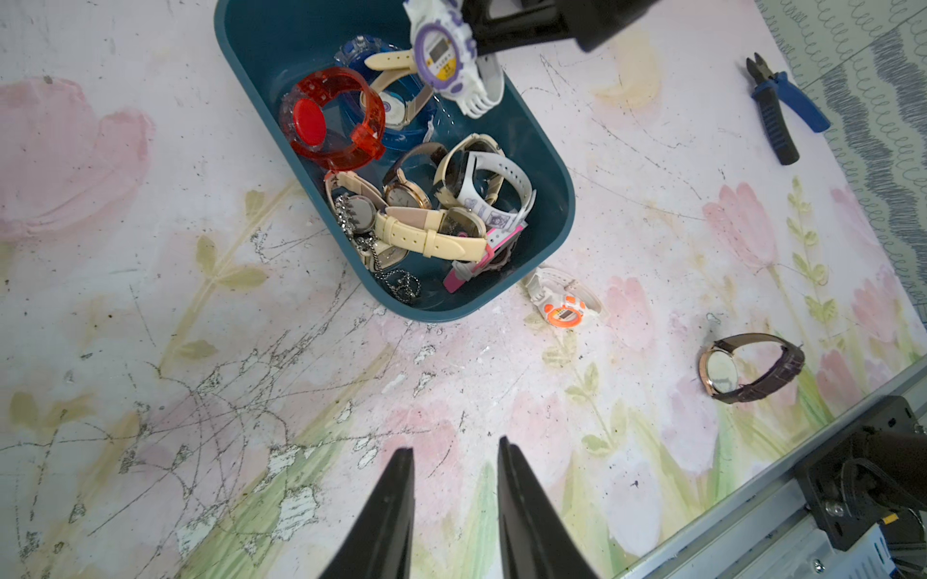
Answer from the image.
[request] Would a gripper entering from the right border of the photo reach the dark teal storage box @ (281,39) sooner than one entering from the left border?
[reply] no
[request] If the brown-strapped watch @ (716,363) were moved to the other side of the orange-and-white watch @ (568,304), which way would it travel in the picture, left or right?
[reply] left
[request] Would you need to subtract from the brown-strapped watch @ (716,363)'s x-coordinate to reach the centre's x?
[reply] yes
